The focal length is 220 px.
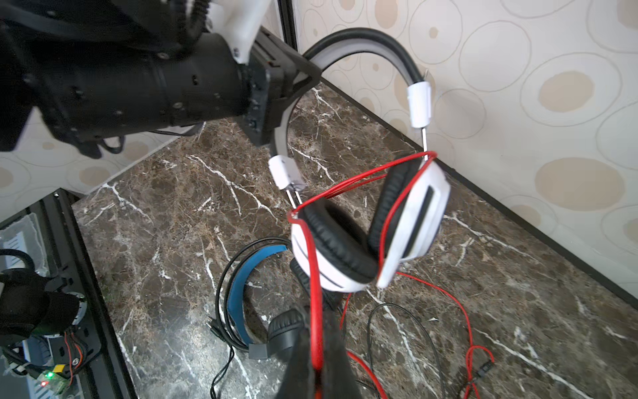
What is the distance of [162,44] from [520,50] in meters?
0.47

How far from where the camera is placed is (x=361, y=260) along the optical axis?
182 mm

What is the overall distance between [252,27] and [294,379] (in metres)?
0.18

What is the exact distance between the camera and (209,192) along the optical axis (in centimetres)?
52.6

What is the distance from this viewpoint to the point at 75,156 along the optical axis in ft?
1.76

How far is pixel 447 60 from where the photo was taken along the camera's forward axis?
42.6 centimetres

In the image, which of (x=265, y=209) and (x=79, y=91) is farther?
(x=265, y=209)

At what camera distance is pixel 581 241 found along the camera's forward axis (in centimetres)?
42.6

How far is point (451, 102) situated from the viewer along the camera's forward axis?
0.47 meters

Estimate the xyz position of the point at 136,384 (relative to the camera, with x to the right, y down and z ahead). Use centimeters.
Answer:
(-30.1, 28.9, 36.8)

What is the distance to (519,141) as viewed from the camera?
1.353 feet

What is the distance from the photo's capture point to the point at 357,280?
0.610 feet

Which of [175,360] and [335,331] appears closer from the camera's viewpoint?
[335,331]

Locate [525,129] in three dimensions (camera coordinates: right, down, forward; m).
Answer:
(0.365, -0.111, 0.394)

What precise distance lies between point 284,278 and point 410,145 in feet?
1.38

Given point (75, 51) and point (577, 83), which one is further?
point (577, 83)

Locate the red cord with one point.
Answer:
(312, 276)

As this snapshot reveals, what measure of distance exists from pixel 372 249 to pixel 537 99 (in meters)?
0.39
